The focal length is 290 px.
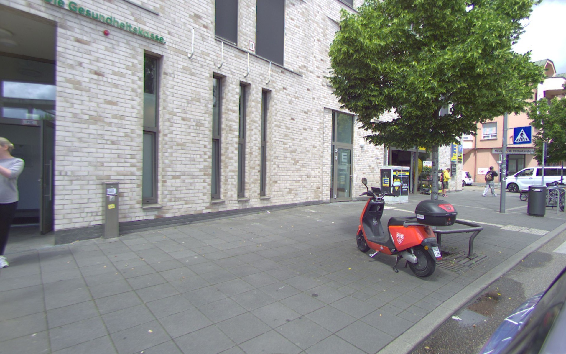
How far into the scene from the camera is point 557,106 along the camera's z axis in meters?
15.1

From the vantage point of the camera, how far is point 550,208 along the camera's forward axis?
1172 cm

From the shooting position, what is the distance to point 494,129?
30.4 m

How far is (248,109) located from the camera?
8575mm

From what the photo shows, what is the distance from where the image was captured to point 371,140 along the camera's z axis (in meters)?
5.87

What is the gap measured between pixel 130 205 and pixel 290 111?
226 inches

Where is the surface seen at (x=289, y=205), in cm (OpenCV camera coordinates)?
(35, 103, 989)

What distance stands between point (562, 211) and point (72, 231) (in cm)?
1512

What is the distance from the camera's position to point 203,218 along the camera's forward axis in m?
7.38

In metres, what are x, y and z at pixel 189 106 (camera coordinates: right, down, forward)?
(-2.15, -1.54, 7.02)

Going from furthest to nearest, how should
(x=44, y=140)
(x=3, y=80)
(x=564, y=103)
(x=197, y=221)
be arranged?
(x=564, y=103) → (x=3, y=80) → (x=197, y=221) → (x=44, y=140)

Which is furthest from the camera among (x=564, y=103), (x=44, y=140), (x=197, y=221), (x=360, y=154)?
(x=564, y=103)

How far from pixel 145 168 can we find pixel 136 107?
129 cm

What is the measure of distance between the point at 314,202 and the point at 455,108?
270 inches

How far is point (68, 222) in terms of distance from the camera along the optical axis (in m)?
5.28

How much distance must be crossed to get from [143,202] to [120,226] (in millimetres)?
722

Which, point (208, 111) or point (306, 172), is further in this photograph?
point (306, 172)

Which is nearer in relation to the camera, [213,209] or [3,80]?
[213,209]

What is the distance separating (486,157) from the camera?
1217 inches

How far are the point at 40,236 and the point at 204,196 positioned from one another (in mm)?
3285

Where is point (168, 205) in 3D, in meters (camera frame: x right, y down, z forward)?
(-2.53, 0.71, 6.67)

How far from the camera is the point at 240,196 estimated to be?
8547 millimetres

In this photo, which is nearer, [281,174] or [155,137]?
[155,137]
